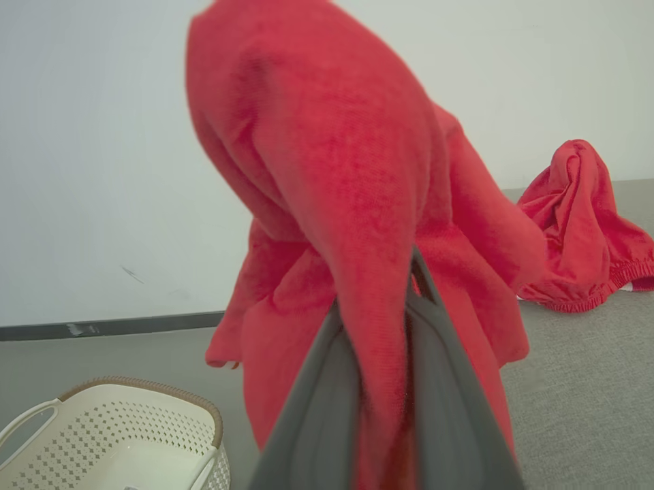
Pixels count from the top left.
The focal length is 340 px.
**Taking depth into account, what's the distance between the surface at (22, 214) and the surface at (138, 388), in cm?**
around 43.5 cm

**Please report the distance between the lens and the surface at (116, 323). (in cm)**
around 82.6 cm

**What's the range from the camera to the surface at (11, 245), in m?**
around 0.722 m

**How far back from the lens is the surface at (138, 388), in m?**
around 0.519 m

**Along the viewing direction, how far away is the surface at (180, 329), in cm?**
around 82.5 cm

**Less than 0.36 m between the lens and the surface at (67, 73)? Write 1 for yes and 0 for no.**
0

